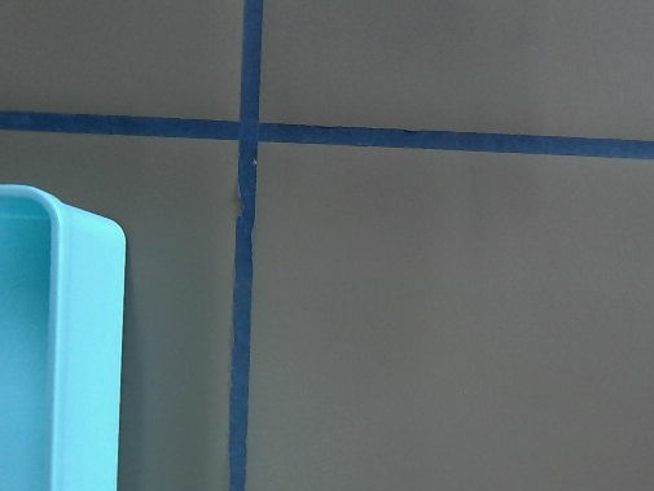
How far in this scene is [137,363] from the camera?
0.332m

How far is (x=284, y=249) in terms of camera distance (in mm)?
332

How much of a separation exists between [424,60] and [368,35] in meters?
0.033

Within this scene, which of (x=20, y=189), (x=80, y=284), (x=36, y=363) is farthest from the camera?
(x=36, y=363)

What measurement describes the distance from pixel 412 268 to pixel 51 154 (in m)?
0.206

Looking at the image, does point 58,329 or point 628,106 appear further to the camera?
point 628,106

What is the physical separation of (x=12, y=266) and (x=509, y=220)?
0.272 meters

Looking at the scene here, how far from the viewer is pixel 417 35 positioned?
1.089 feet

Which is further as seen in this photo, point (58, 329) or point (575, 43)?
point (575, 43)

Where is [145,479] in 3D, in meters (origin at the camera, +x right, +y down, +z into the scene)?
(-0.100, 0.130, 0.332)

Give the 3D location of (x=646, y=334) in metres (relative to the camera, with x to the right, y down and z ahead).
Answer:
(0.182, 0.051, 0.331)

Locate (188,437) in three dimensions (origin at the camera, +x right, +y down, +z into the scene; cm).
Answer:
(-7.7, 10.6, 33.2)

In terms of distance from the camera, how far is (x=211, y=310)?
13.08 inches

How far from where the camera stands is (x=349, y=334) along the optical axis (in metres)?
0.332

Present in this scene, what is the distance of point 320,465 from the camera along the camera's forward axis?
332 mm

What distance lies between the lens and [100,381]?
292 millimetres

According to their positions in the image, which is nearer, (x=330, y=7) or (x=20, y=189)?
(x=20, y=189)

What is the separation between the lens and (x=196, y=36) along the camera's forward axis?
1.091 feet

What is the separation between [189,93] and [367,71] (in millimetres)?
97

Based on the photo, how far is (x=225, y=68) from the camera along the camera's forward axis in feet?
1.091

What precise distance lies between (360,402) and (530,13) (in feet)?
0.774

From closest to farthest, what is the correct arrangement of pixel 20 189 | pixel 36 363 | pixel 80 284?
pixel 20 189
pixel 80 284
pixel 36 363

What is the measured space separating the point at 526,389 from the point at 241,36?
251 millimetres
